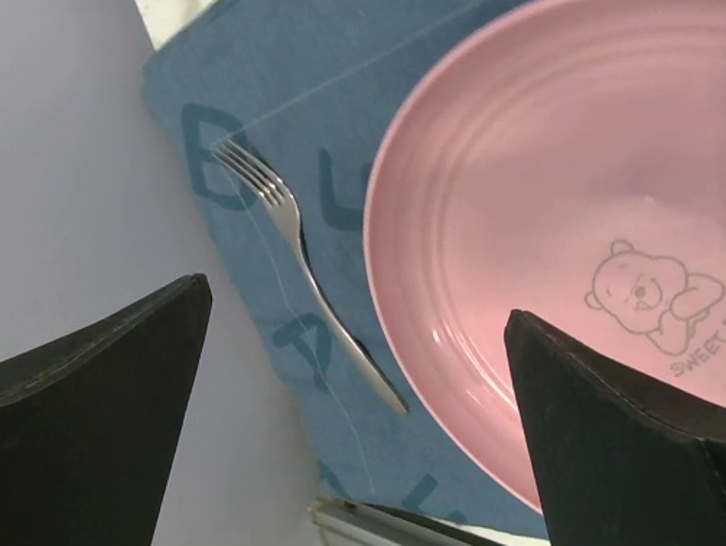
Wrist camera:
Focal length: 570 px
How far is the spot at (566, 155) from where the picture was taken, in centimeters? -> 17.6 cm.
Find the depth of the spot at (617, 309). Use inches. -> 7.6 in.
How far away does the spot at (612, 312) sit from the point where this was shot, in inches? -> 7.6 in.
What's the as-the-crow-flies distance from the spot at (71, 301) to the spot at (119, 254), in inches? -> 1.4 in.
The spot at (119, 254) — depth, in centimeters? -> 32.3 cm.
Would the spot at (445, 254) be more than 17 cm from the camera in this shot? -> Yes.
